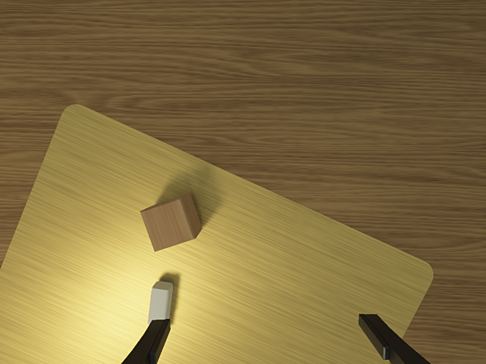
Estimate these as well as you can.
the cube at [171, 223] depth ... 232 millimetres
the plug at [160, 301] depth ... 258 millimetres
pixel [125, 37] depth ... 259 millimetres
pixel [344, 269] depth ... 270 millimetres
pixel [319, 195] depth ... 266 millimetres
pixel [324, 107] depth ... 260 millimetres
